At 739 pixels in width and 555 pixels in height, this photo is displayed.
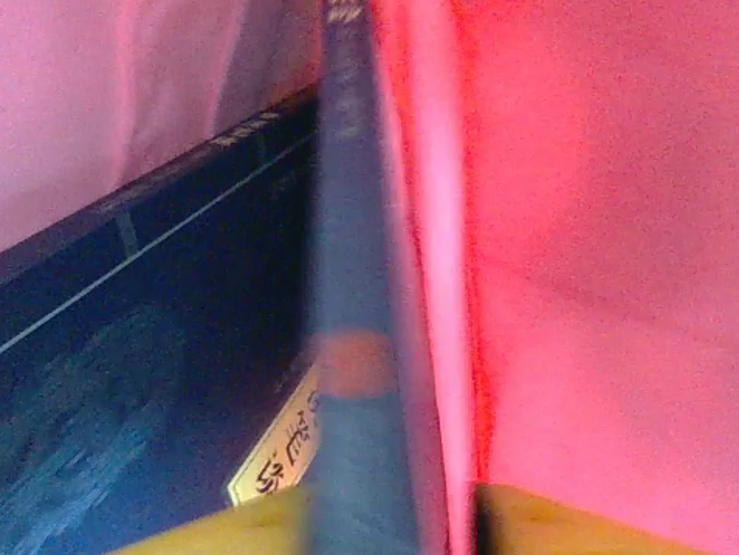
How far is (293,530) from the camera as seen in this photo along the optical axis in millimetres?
75

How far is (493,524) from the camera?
80 millimetres

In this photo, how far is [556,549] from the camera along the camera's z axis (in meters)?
0.068

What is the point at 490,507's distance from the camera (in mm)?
82

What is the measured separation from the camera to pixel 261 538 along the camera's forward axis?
0.073 m

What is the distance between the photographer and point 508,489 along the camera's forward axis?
86 mm
